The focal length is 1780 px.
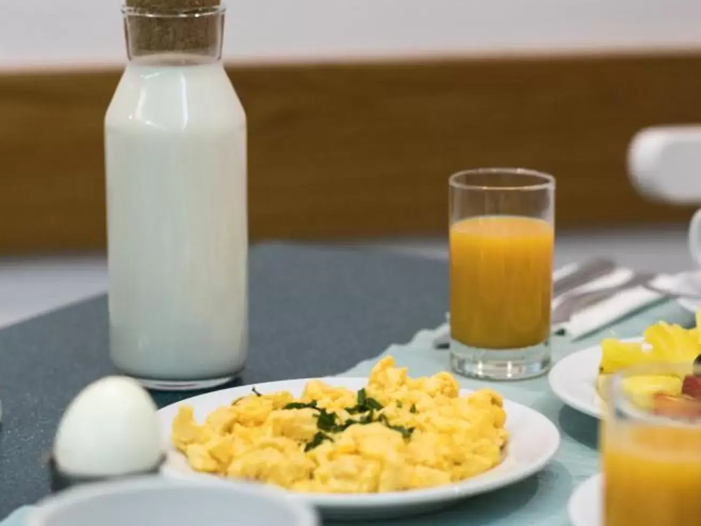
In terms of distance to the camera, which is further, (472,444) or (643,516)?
(472,444)

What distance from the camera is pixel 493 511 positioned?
1049mm

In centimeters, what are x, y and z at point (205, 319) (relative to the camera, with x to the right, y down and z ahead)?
(-10, 4, 130)

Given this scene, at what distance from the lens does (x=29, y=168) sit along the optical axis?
2.49 meters

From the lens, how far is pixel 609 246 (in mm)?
2713

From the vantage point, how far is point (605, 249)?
2715mm

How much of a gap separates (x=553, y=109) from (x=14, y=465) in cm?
153

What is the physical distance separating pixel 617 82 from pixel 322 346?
123cm

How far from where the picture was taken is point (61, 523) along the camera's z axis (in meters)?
0.77

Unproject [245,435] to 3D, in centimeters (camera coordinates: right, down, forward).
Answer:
(-6, 10, 108)

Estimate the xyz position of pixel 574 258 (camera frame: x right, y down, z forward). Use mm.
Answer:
(341, -6, 2704)

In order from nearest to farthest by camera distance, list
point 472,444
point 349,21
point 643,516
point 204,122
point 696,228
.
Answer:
1. point 643,516
2. point 472,444
3. point 204,122
4. point 696,228
5. point 349,21

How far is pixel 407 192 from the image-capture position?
8.44 feet

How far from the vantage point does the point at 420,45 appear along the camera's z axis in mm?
2567

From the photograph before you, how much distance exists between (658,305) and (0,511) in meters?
0.68

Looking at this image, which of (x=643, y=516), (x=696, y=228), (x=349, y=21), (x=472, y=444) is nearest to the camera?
(x=643, y=516)

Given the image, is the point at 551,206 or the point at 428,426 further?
the point at 551,206

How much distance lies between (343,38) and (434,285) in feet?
3.19

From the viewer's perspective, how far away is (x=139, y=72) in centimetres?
128

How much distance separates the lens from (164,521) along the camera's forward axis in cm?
79

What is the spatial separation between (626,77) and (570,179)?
0.17 m

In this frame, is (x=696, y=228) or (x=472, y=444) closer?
(x=472, y=444)

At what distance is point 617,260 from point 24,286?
888 mm
